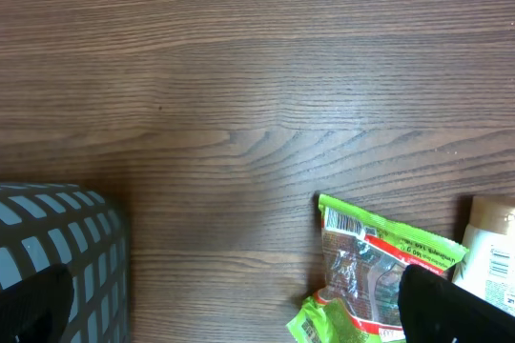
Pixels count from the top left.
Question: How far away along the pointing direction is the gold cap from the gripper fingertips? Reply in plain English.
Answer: Looks like 14.9 centimeters.

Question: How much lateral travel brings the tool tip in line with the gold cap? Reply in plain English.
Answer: Close to 23.2 centimeters to the right.

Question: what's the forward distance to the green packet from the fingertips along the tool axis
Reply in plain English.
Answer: Roughly 14.7 centimeters ahead of the tips.

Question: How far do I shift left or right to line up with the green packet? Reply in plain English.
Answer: 12.6 centimeters to the right or so.

